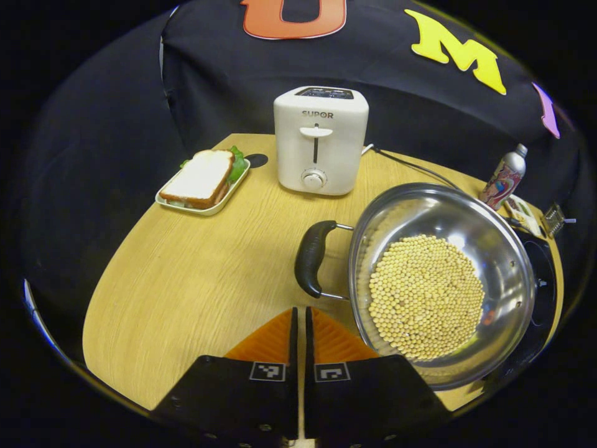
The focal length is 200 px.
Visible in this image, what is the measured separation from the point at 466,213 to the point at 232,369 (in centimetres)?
29.7

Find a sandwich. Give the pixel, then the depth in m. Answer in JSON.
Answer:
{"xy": [202, 180], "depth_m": 0.260}

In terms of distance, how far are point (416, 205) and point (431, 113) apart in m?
0.393

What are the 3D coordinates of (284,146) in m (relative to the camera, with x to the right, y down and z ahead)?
(-0.018, -0.110, 0.232)

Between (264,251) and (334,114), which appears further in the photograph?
(264,251)

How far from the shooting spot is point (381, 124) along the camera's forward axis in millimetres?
431

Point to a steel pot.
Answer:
(508, 261)

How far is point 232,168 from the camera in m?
0.290

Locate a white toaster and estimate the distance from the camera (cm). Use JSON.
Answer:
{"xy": [321, 140], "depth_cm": 21.0}

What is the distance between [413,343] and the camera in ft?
0.451

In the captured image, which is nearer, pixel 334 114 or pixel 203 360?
pixel 203 360

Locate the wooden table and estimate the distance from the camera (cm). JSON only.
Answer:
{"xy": [191, 293], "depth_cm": 18.6}

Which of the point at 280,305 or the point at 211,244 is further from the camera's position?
the point at 211,244

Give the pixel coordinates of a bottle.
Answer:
[504, 177]

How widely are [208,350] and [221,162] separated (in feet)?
0.952

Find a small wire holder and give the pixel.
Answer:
(553, 218)

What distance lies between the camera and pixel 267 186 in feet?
1.000

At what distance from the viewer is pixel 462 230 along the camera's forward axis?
0.203 m

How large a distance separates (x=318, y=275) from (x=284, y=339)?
11.4 cm

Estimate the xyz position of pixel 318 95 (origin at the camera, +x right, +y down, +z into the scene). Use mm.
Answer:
(25, -205, 224)

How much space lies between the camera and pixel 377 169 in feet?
1.141

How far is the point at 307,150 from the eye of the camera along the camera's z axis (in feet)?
0.736

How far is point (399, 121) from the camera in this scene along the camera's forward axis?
0.406 metres
